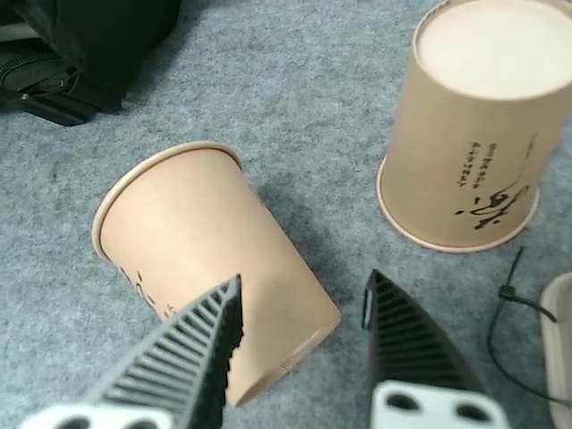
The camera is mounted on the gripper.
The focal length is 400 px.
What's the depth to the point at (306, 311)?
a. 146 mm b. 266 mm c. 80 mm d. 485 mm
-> a
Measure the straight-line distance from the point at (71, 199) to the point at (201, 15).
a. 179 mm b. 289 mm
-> a
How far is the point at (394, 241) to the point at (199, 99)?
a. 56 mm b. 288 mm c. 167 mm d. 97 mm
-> c
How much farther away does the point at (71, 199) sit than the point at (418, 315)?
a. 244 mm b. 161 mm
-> b
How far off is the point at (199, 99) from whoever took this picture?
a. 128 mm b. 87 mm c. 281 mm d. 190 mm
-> c
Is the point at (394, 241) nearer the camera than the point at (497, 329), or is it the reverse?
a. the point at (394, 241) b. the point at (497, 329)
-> b
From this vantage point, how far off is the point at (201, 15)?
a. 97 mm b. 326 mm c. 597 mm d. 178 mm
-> b
